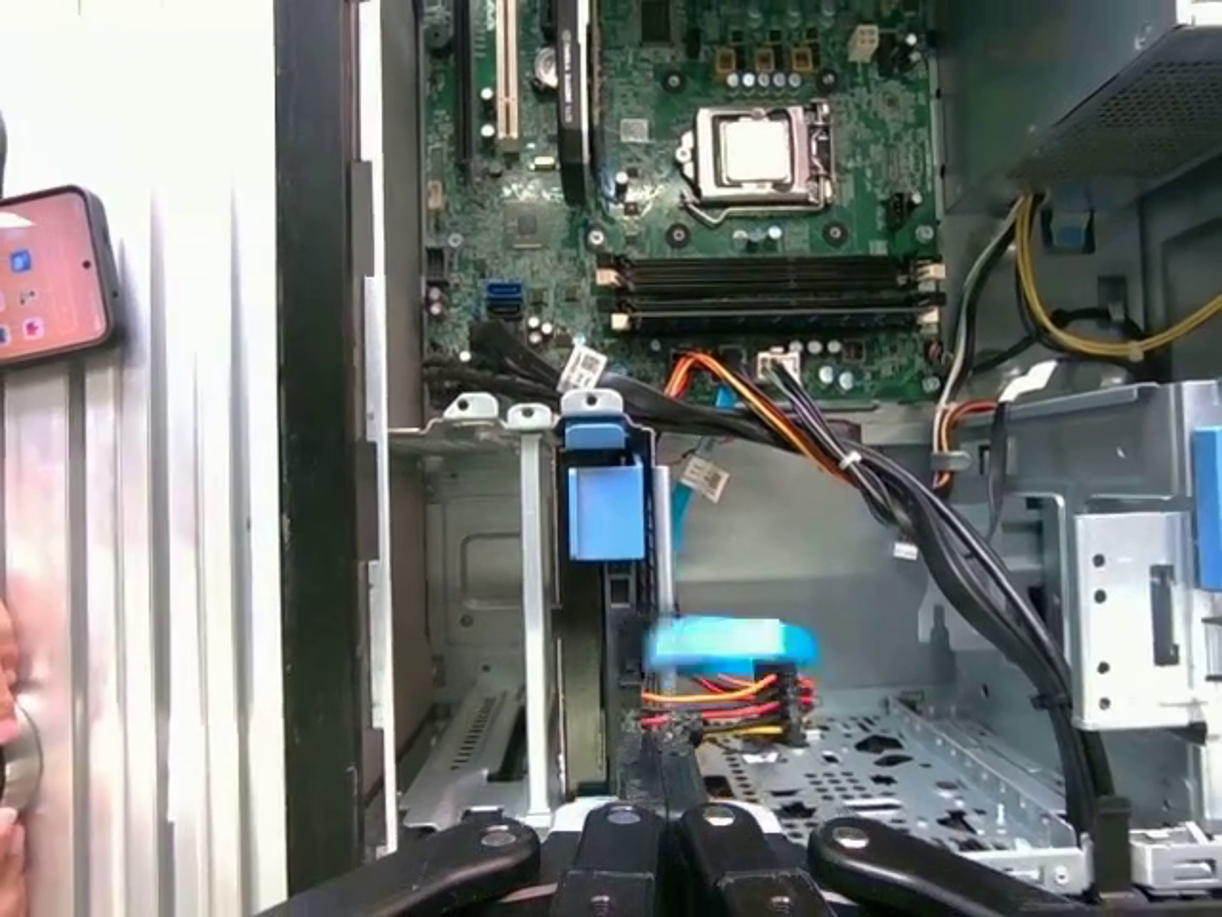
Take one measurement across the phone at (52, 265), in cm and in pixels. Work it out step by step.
Actual size ~ 7.7 cm
Edge pixels: (43, 192), (63, 353)
Size in pixels = sqrt((63 - 43)**2 + (353 - 192)**2) = 162 px
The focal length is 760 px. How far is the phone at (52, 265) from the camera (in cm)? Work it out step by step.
Distance = focal length * actual size / size in pixels = 760 * 7.7 / 162 = 36.1 cm
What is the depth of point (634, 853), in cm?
10.3
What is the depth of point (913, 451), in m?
0.362
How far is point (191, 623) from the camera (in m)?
0.363
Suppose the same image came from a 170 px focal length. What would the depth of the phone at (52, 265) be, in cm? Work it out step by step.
Distance = focal length * actual size / size in pixels = 170 * 7.7 / 162 = 8.1 cm
